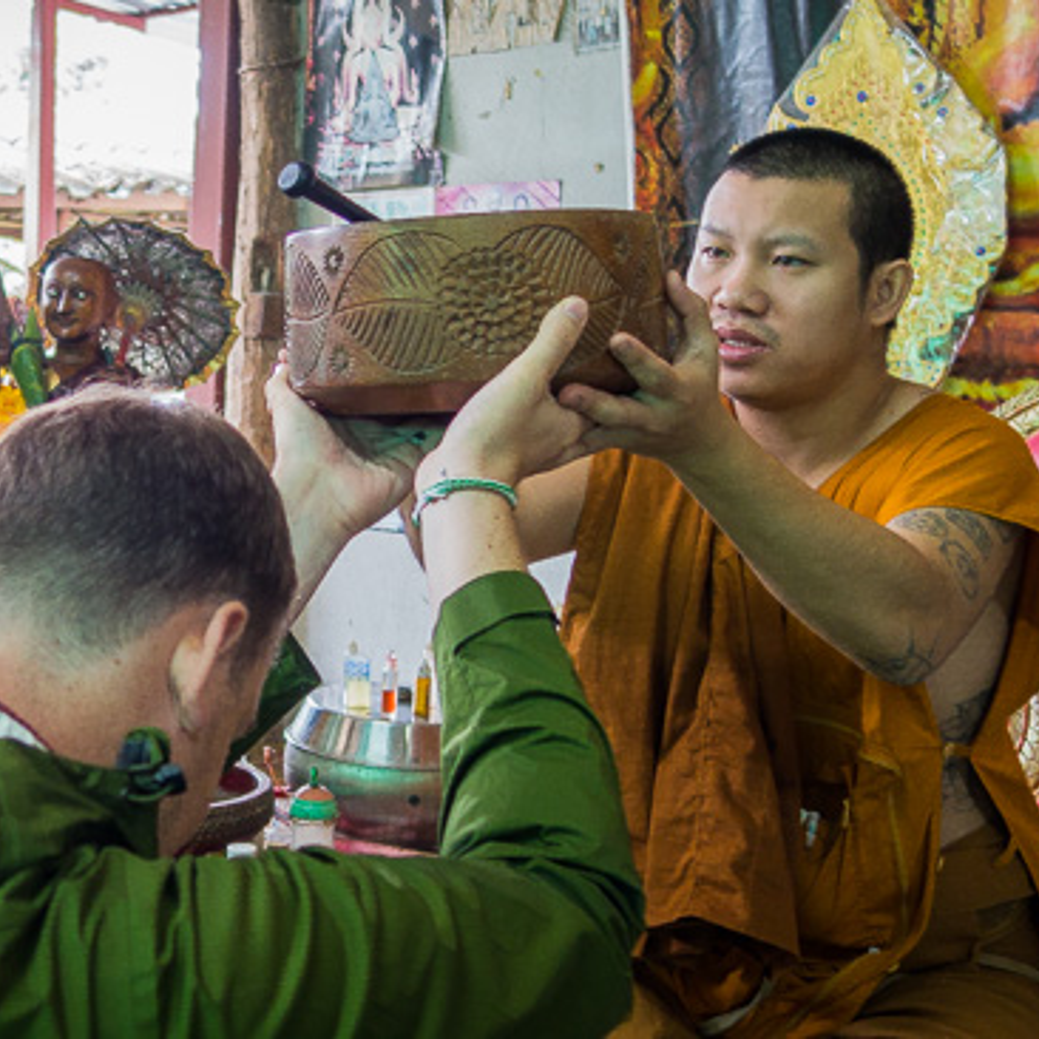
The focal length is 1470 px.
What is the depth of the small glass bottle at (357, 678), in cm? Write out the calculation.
Edges: (355, 642), (357, 715)
Physical span ~ 15.8 cm
Apparent span = sqrt((357 - 355)**2 + (715 - 642)**2) = 73 px
Depth = focal length * physical span / apparent span = 1470 * 15.8 / 73 = 318.2 cm
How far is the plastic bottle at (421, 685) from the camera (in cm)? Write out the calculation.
Edges: (424, 649), (422, 721)
Physical span ~ 15.3 cm
Apparent span = sqrt((424 - 422)**2 + (721 - 649)**2) = 72 px
Depth = focal length * physical span / apparent span = 1470 * 15.3 / 72 = 312.4 cm
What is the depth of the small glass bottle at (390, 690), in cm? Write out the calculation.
Edges: (391, 651), (391, 720)
Physical span ~ 14.6 cm
Apparent span = 720 - 651 = 69 px
Depth = focal length * physical span / apparent span = 1470 * 14.6 / 69 = 311.0 cm
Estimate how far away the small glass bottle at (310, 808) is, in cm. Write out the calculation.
Edges: (312, 768), (314, 847)
Physical span ~ 13.0 cm
Apparent span = sqrt((314 - 312)**2 + (847 - 768)**2) = 79 px
Depth = focal length * physical span / apparent span = 1470 * 13.0 / 79 = 241.9 cm
